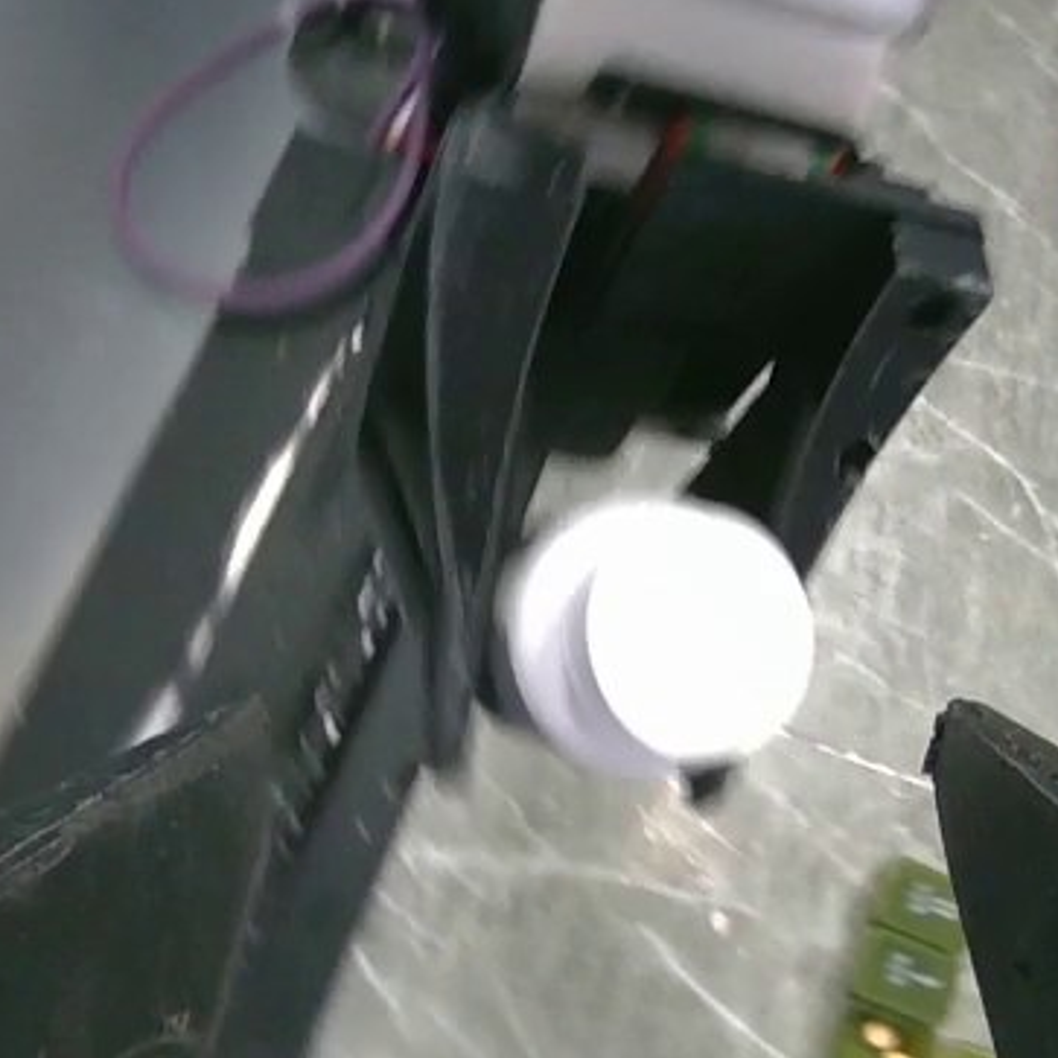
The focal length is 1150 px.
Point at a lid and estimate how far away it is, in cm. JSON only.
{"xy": [700, 625], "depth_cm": 18.2}
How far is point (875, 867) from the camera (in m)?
0.484
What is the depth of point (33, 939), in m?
0.091
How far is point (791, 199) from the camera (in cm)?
19.4
